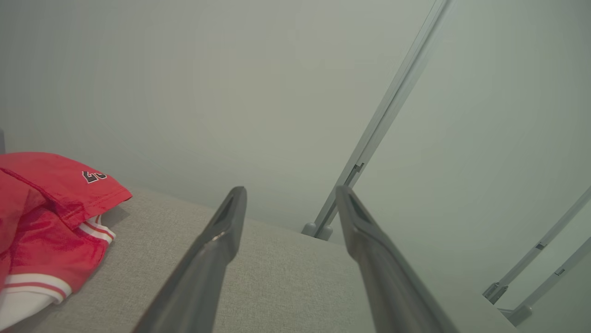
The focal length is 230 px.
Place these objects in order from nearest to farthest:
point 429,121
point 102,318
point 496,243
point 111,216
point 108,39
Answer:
point 102,318, point 111,216, point 108,39, point 429,121, point 496,243

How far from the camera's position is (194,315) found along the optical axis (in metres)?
0.06

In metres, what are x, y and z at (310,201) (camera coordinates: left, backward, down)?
(-0.046, -0.774, 0.085)

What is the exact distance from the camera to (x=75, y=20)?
19.14 inches

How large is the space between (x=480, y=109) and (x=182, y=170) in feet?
3.11

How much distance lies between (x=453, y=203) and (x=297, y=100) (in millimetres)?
701

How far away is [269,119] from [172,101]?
10.23 inches

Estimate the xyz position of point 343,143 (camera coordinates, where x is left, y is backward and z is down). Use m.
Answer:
(-0.143, -0.700, -0.103)

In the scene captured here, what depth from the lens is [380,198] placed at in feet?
2.65

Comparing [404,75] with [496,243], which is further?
[496,243]

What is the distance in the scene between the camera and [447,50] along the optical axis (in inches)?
24.27

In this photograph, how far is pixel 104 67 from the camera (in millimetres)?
536

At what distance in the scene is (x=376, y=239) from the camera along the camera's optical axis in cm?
7.4

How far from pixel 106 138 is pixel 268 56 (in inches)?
19.62

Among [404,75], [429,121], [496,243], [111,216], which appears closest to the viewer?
[111,216]

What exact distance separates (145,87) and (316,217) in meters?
0.64

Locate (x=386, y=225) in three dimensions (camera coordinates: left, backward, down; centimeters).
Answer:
(-33.9, -85.8, 18.2)

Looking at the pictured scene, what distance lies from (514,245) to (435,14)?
1.04 metres

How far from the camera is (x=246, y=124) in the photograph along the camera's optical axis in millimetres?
641

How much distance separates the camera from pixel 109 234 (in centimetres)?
25.9

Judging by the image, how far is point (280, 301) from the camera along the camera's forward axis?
0.30 metres

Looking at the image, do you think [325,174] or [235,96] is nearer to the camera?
[235,96]
